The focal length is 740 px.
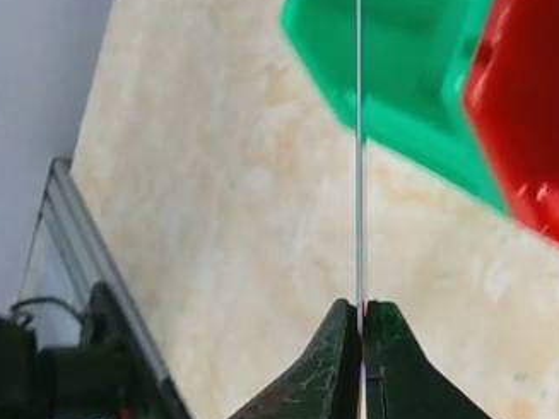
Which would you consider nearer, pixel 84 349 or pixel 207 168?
pixel 207 168

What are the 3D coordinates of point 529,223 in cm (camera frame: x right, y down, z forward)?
(8.8, 0.5, 25.2)

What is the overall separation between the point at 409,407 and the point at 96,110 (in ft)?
2.31

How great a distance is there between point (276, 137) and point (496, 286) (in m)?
0.20

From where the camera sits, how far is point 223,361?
1.683 feet

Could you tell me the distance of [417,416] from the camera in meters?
0.09

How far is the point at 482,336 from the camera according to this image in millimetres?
317

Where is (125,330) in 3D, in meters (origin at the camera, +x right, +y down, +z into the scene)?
(-0.125, 0.101, 0.641)

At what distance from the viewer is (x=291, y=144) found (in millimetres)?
457

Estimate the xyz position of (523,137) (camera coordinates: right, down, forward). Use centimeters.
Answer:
(8.0, -2.3, 23.2)

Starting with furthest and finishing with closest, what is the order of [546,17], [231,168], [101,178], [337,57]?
1. [101,178]
2. [231,168]
3. [337,57]
4. [546,17]

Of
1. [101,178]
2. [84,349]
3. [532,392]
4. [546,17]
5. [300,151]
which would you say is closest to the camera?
[546,17]

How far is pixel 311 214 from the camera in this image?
43.4cm

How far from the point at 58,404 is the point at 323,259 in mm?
282

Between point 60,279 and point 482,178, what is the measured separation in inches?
23.98

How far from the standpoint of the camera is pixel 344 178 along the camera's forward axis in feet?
1.34

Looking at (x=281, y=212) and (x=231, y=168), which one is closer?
(x=281, y=212)

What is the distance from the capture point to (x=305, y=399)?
0.09m

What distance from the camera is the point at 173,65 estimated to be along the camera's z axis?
0.61 metres

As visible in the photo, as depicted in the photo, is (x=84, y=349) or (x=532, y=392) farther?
(x=84, y=349)

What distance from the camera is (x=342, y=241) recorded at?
406 mm

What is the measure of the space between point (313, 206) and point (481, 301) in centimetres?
14.0

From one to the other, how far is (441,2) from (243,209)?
211 millimetres
